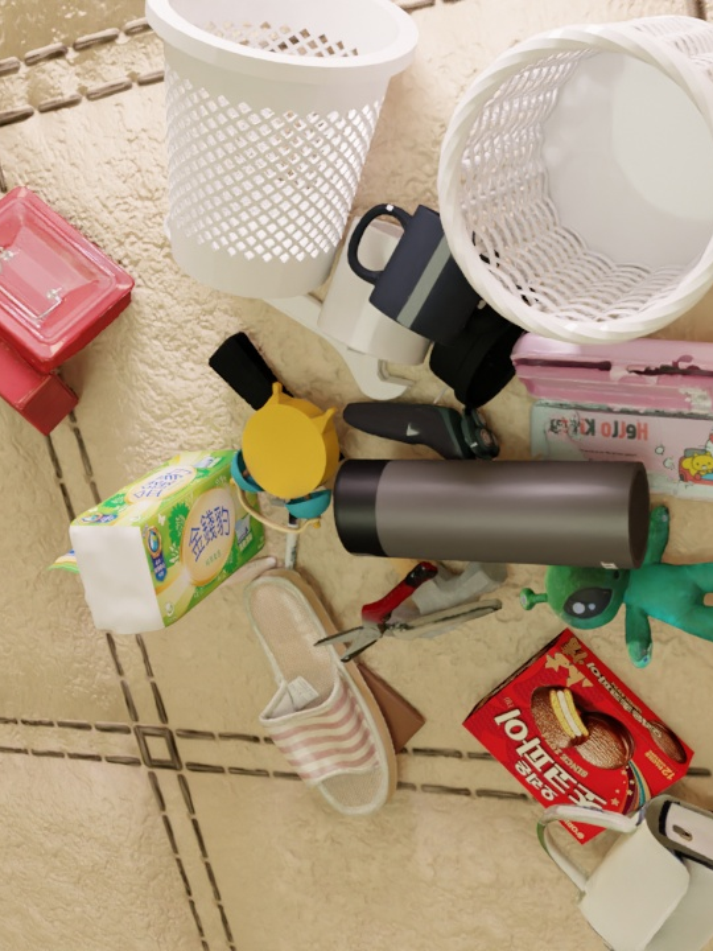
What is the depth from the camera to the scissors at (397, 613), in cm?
106.3
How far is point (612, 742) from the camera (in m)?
1.056
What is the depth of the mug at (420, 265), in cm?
87.3
